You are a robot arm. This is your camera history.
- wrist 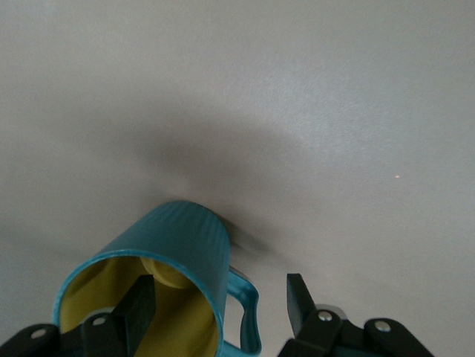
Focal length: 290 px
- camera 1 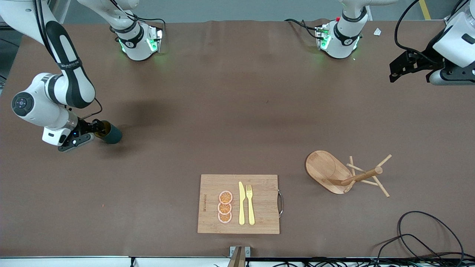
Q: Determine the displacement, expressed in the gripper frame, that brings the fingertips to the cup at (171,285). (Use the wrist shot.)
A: Left 4.1 cm, down 2.8 cm, forward 5.3 cm.
